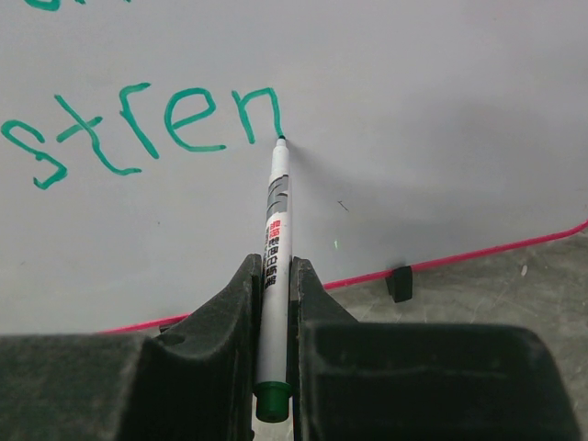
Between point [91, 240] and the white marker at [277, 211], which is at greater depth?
Point [91, 240]
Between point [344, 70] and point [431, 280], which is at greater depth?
Point [431, 280]
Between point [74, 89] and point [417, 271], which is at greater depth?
Point [417, 271]
